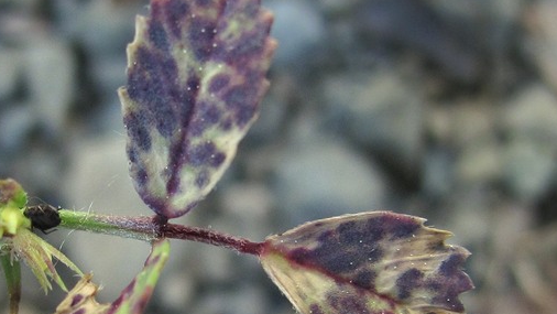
Prompt: i need the depth for the purple-spotted leaf at x=193, y=87
Measure in m. No need to be exact.
Response: The distance between the lens and the purple-spotted leaf at x=193, y=87 is 0.11 m.

Prompt: Could you estimate how far the curled dry leaf at x=375, y=290 is from the camera, in m? No need to be exact.
Response: Along the camera's viewing axis, the curled dry leaf at x=375, y=290 is 0.11 m out.

Prompt: what is distance of the hairy plant stem at x=153, y=229 to the camera
Measure in m. No need to be exact.
Response: The hairy plant stem at x=153, y=229 has a depth from the camera of 0.11 m.

